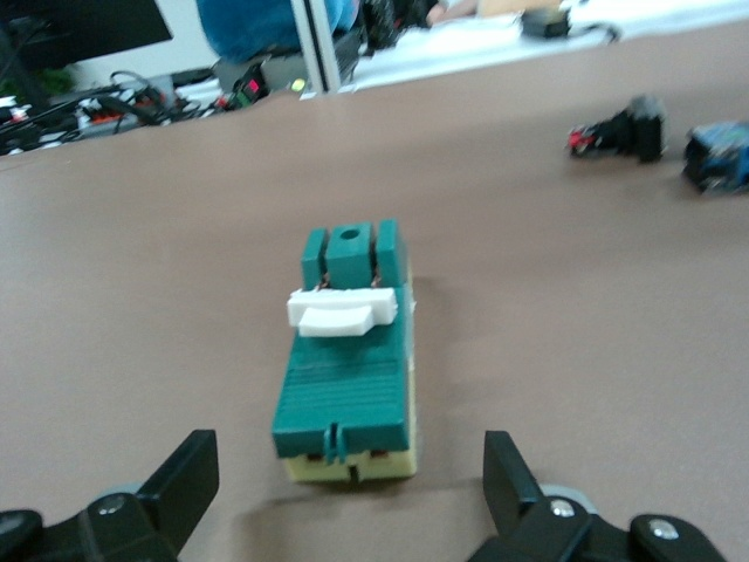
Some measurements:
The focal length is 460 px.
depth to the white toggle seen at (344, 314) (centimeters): 16.6
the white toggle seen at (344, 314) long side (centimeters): 4.2
